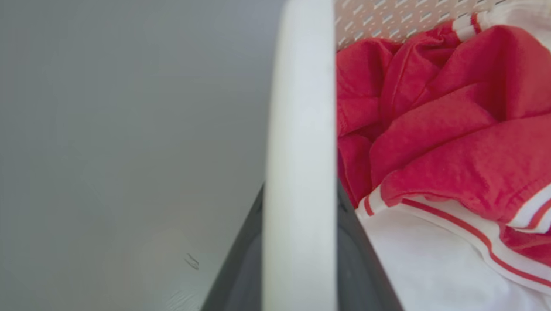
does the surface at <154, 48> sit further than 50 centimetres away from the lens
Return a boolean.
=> False
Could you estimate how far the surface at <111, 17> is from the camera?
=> Around 35.7 centimetres.
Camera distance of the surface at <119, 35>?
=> It's about 35.6 centimetres away.
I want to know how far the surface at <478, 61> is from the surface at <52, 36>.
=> Around 44.8 centimetres, point to point.
